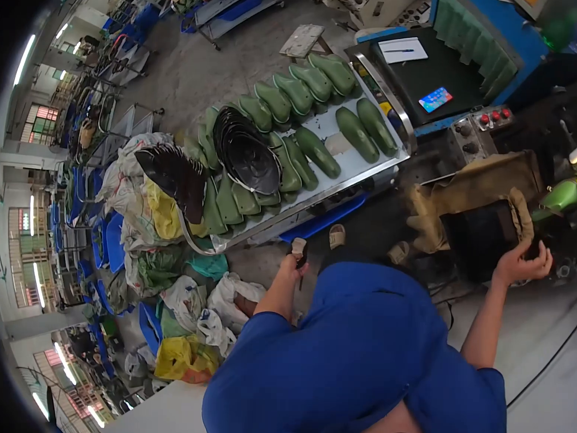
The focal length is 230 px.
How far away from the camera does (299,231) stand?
131.3 cm

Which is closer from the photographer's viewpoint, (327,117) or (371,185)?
(327,117)

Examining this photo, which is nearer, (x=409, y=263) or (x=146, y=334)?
(x=409, y=263)

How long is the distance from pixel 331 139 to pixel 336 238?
82.7 cm

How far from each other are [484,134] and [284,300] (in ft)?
2.953

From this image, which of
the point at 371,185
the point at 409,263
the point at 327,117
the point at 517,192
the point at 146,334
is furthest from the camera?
the point at 146,334

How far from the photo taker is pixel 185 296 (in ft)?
5.700

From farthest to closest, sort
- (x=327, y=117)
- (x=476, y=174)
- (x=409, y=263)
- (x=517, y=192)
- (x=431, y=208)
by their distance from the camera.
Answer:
(x=409, y=263) > (x=327, y=117) > (x=431, y=208) > (x=476, y=174) > (x=517, y=192)

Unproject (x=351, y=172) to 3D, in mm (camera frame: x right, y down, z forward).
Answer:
(221, -159, 781)

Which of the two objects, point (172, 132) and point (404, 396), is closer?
point (404, 396)

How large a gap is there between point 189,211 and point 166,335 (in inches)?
68.21

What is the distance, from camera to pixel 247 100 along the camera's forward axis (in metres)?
0.841

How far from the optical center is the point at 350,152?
799mm

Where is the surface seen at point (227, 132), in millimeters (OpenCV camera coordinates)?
(-215, -283, 726)

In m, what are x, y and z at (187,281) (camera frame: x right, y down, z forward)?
(-0.946, 0.576, 1.889)

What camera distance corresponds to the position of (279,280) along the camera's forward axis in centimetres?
66.5

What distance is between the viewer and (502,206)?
1.195 feet

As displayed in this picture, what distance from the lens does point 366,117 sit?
0.722 m

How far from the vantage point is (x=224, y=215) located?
2.799ft

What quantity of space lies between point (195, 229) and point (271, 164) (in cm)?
115.8

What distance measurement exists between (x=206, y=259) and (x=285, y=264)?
1.279 meters

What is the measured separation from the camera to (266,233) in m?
1.237

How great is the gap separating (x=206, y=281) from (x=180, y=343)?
59.0 cm
